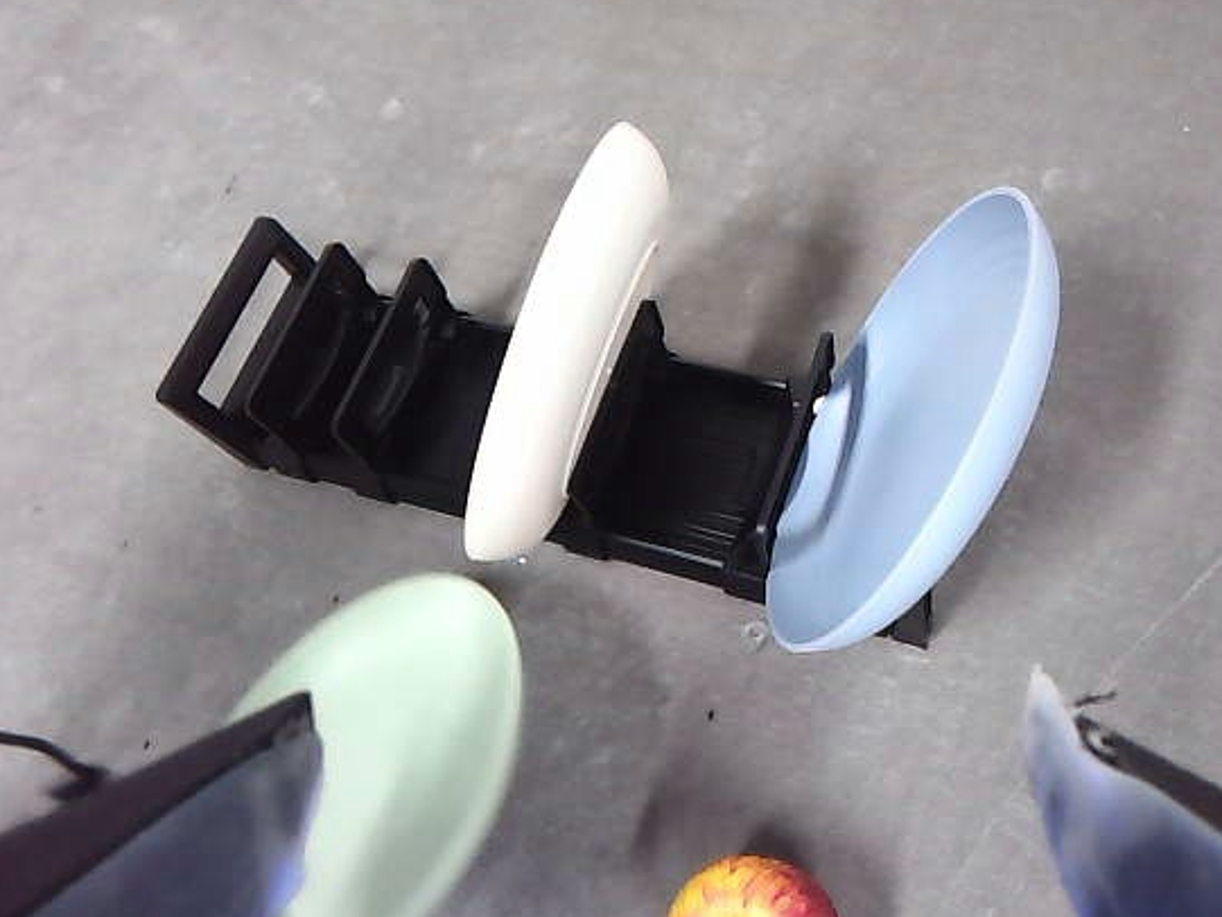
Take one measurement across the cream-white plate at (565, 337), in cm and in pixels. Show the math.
Physical span ≈ 18.0 cm
Edge pixels: (485, 561), (643, 131)
Apparent span = √((643 − 485)² + (561 − 131)²) = 458 px
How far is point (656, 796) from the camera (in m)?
0.469
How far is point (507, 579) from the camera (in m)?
0.529
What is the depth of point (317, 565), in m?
0.554
